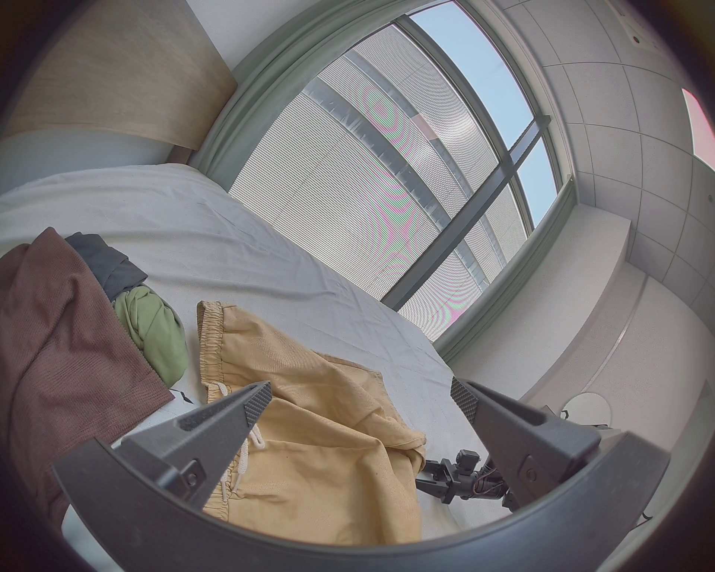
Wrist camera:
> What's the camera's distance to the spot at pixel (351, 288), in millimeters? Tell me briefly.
The depth of the spot at pixel (351, 288) is 1081 millimeters.
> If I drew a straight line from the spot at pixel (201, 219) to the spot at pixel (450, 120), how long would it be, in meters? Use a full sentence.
A string stretched from the spot at pixel (201, 219) to the spot at pixel (450, 120) would measure 1.583 meters.
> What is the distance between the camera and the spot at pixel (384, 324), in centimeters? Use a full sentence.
In camera coordinates, the spot at pixel (384, 324) has a depth of 96.6 centimeters.
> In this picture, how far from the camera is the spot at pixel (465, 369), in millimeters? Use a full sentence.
The distance from the camera to the spot at pixel (465, 369) is 1647 millimeters.
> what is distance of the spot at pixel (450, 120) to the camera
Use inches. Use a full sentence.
From the viewpoint of this photo, the spot at pixel (450, 120) is 39.9 inches away.
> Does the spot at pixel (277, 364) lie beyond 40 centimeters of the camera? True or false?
False
